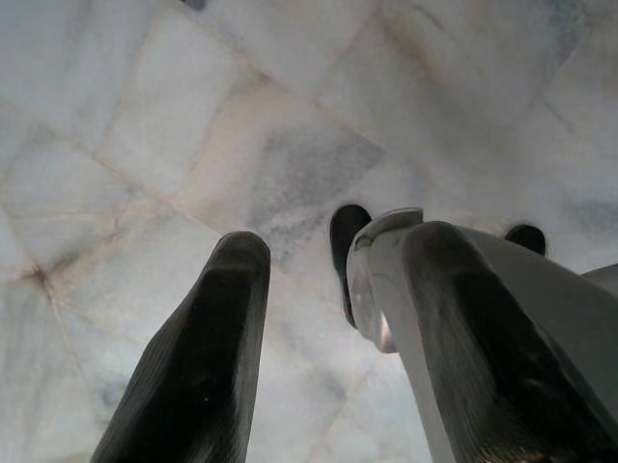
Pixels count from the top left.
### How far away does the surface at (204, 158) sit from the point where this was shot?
0.619 m

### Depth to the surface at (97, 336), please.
0.653 m

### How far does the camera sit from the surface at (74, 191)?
0.638 m

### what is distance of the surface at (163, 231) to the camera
0.631 m

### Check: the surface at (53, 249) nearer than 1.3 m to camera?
yes

